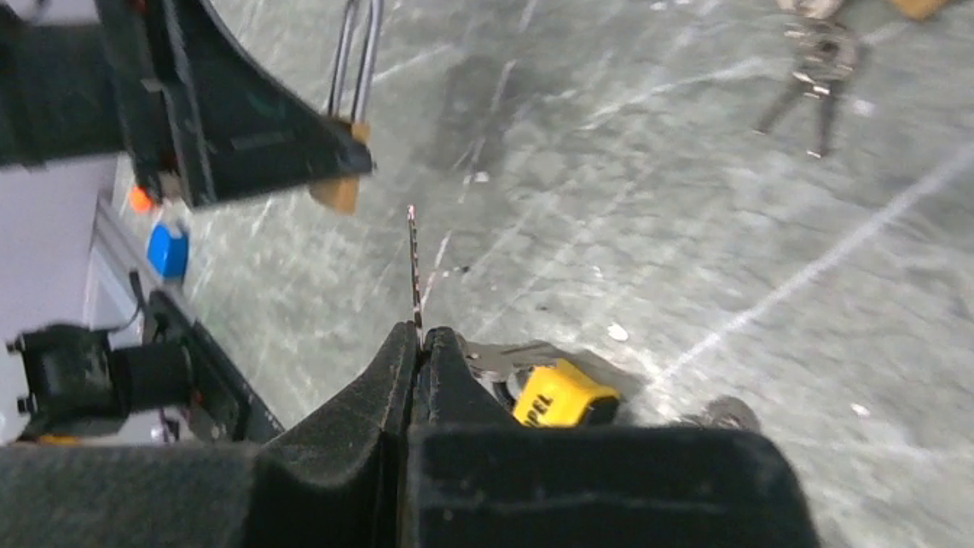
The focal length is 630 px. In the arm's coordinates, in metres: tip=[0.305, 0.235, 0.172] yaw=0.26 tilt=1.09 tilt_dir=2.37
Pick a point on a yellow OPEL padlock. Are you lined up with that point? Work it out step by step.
Yellow OPEL padlock: pixel (335, 193)
Where the gripper would land, going straight down: (705, 303)
Gap right in the image ≈ -0.147 m
Gap up in the image ≈ 0.050 m
Image right, in the arm's axes = (cos(yaw), sin(yaw)) = (cos(0.26), sin(0.26)) = (0.966, 0.257)
Image up, in the arm's axes = (-sin(yaw), cos(yaw)) = (-0.257, 0.966)
Move = gap right × image right + gap up × image up = -0.147 × (0.966, 0.257) + 0.050 × (-0.257, 0.966) = (-0.155, 0.011) m
New position = tip + move = (0.305, 0.235) + (-0.155, 0.011) = (0.150, 0.246) m
Distance to move = √((-0.155)² + 0.011²) = 0.155 m
Lined up (within 0.02 m)? 0.155 ≥ 0.02, so no
